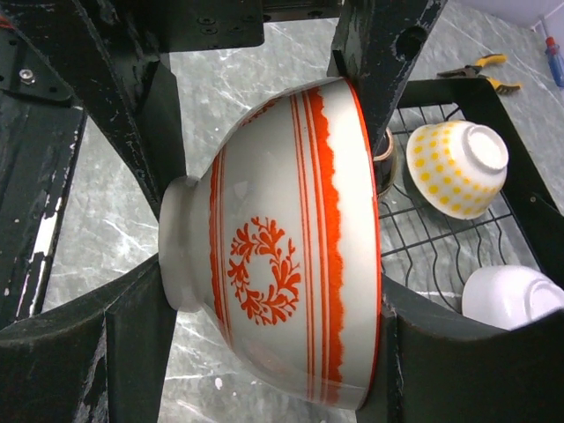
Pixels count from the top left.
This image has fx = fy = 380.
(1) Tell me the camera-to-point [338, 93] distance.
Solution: 10.4 cm.
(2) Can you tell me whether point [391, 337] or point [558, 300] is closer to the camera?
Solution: Point [391, 337].
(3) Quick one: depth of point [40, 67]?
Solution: 33.0 cm.
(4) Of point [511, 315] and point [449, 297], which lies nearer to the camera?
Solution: Point [511, 315].
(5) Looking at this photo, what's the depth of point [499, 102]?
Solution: 44.9 cm.
